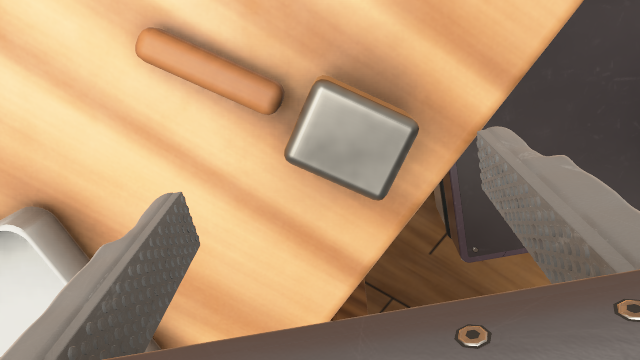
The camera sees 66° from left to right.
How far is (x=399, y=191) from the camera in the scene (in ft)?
0.837

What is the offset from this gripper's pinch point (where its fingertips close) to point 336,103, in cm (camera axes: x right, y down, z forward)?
(0.3, -3.6, 1.8)

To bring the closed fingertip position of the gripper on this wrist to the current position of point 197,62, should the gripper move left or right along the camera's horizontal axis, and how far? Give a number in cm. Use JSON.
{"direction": "left", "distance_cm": 5.8}

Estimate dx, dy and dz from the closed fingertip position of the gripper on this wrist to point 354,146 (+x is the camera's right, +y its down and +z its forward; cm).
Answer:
(1.0, -1.8, 2.3)

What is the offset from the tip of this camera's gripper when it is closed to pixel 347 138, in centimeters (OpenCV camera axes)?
(0.7, -2.2, 2.2)

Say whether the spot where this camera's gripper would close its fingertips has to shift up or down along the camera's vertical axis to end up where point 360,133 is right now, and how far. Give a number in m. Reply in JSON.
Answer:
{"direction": "up", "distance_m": 0.024}

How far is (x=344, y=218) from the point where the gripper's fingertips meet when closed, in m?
0.078

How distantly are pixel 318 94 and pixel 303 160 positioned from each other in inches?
1.14

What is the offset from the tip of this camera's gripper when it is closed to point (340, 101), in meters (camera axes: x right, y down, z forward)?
(0.004, -0.037, 0.018)

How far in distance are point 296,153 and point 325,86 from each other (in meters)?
0.031

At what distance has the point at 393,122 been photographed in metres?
0.205

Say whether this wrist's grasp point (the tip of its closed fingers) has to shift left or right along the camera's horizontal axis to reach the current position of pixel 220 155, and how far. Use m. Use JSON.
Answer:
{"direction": "left", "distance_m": 0.055}

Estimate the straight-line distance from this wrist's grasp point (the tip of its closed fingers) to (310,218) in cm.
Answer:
7.9

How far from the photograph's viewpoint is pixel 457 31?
22.5cm

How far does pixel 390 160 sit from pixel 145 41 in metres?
0.119

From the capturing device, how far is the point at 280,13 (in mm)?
225

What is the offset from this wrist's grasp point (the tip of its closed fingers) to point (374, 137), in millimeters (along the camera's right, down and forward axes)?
(19, -22, 21)

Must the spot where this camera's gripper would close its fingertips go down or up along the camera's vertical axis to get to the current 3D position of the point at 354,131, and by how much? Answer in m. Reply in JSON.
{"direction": "up", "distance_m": 0.024}

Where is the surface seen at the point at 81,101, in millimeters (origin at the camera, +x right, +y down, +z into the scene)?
(-118, -39, 242)

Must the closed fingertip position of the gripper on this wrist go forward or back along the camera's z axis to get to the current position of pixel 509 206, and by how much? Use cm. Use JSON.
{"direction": "back", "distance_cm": 3.6}
